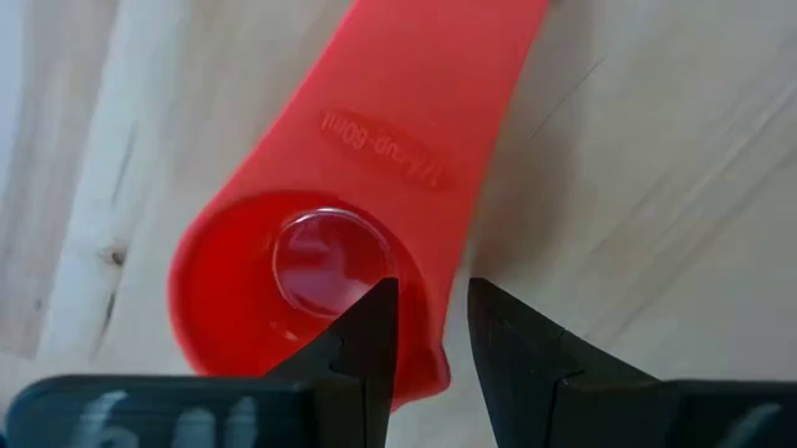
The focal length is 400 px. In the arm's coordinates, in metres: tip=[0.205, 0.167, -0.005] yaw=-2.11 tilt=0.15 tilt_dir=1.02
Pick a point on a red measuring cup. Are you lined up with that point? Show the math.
Red measuring cup: pixel (432, 80)
Where the gripper would land: (438, 297)
Offset right in the image ≈ -0.001 m
Offset up in the image ≈ 0.055 m
Image right, in the arm's axes = (cos(yaw), sin(yaw)) = (cos(-2.11), sin(-2.11)) = (-0.513, -0.858)
Image up, in the arm's axes = (-sin(yaw), cos(yaw)) = (0.858, -0.513)
Move = offset right × image right + offset up × image up = -0.001 × (-0.513, -0.858) + 0.055 × (0.858, -0.513) = (0.048, -0.027) m
Target = tip + move = (0.205, 0.167) + (0.048, -0.027) = (0.253, 0.140) m
Distance to move = √(0.048² + (-0.027)²) = 0.055 m
Lined up (within 0.02 m)? 0.055 ≥ 0.02, so no
